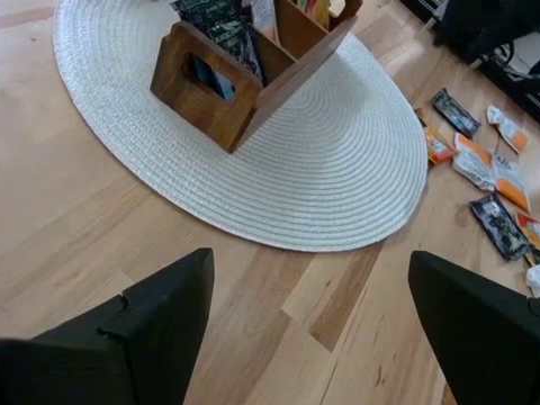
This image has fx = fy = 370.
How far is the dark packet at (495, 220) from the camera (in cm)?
39.1
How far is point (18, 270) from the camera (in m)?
0.182
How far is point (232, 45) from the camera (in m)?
0.268
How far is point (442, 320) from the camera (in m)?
0.089
